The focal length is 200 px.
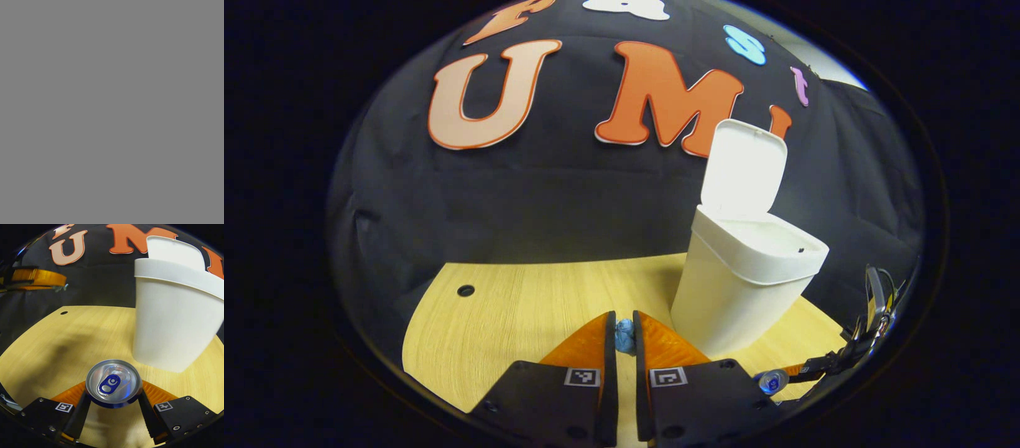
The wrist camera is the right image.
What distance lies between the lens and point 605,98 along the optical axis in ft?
0.980

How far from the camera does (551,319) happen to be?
1.127 ft

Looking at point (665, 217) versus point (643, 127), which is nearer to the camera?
point (643, 127)

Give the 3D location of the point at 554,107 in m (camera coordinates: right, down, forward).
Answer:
(-0.121, -0.248, 0.282)

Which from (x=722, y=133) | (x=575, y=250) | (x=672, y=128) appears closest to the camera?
(x=722, y=133)

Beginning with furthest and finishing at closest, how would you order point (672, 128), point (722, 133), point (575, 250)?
point (575, 250)
point (672, 128)
point (722, 133)

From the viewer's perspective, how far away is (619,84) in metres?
0.285

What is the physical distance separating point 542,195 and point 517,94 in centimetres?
24.8

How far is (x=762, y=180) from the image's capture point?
1.031 feet

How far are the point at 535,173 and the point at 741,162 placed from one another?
39.5cm

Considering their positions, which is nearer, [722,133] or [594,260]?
[722,133]

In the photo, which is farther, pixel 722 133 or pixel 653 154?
pixel 653 154

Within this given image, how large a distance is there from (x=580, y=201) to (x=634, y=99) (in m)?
0.273

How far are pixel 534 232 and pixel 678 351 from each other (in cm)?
43.9

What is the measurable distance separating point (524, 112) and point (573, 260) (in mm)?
434

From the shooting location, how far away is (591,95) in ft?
0.939

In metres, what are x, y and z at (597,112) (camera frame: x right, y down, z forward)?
(-0.045, -0.250, 0.314)

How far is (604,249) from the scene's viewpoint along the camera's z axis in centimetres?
54.6

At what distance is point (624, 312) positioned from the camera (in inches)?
15.47

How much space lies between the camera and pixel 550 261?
51.9cm

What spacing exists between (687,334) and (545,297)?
313 millimetres

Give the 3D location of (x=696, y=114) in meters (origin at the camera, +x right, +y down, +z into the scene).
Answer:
(0.171, -0.296, 0.367)

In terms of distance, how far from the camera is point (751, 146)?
279 mm
